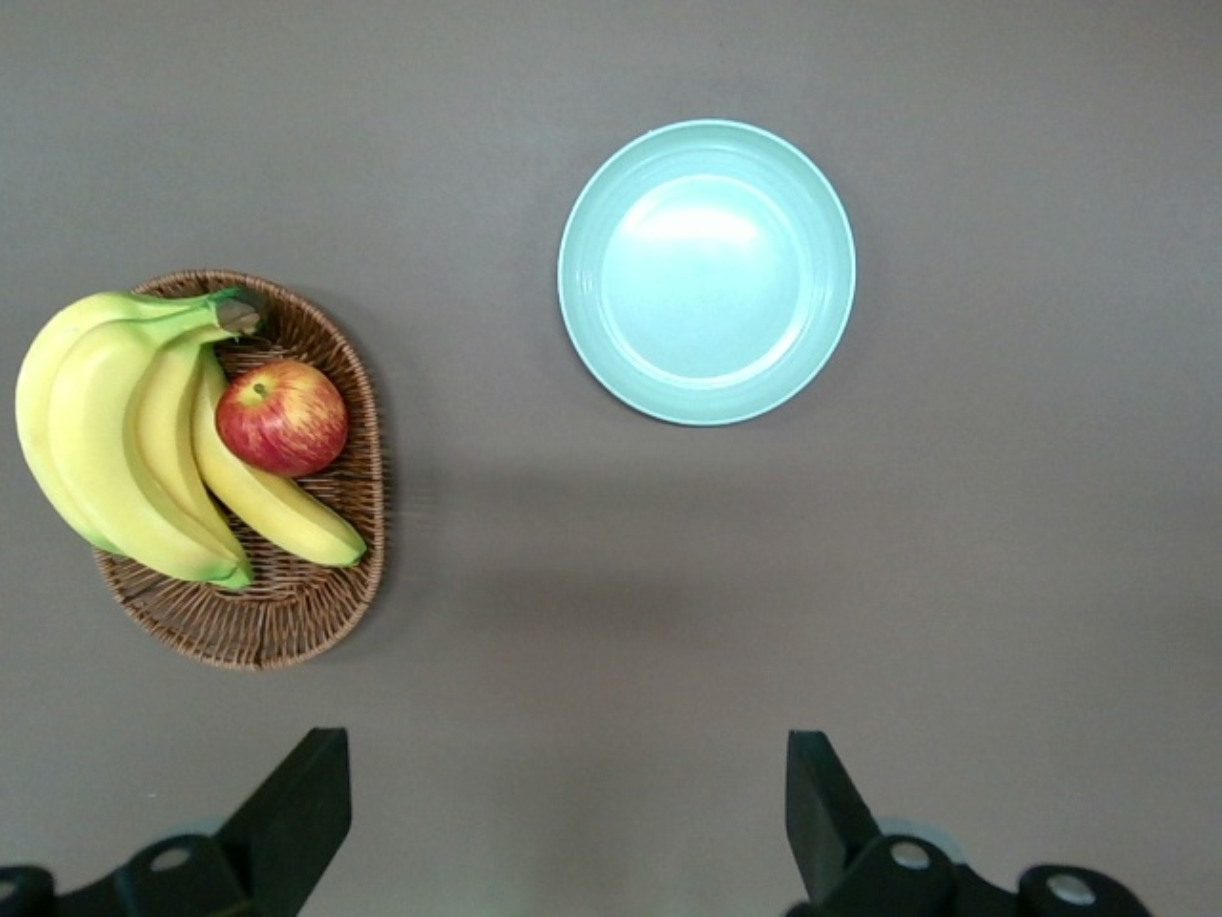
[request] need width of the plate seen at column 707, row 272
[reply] Around 197 millimetres across.
